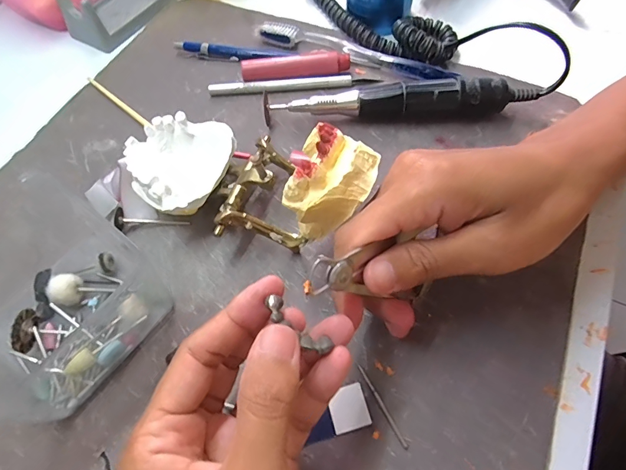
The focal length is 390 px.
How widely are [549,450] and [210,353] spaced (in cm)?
17.2

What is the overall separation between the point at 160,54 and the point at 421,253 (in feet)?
0.993

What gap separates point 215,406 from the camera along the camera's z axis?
0.555ft

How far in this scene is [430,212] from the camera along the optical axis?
0.165 m

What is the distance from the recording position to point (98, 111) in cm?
31.2

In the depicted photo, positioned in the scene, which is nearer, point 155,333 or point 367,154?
point 367,154

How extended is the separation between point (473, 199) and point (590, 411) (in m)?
0.137

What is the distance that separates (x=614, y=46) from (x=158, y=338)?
0.441m

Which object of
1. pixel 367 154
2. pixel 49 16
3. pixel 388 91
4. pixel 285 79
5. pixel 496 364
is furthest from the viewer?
pixel 49 16

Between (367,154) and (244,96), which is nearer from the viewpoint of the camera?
(367,154)

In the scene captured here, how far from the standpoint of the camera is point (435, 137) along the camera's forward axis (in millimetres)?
288

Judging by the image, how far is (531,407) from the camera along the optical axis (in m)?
0.201

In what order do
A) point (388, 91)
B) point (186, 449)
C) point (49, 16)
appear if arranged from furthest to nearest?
point (49, 16), point (388, 91), point (186, 449)

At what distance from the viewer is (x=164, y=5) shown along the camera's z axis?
38.0 centimetres

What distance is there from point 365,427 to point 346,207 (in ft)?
0.370

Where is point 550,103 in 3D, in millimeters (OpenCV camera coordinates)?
(180, -100, 296)

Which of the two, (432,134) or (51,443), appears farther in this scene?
(432,134)

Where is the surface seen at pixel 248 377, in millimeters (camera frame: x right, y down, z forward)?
(-23, 50, 137)

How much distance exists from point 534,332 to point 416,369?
2.79 inches

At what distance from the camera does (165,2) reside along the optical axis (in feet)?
1.249

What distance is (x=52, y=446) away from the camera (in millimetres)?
202

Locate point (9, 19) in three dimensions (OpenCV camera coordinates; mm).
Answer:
(-301, -213, 386)

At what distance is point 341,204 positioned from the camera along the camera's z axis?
0.192 metres
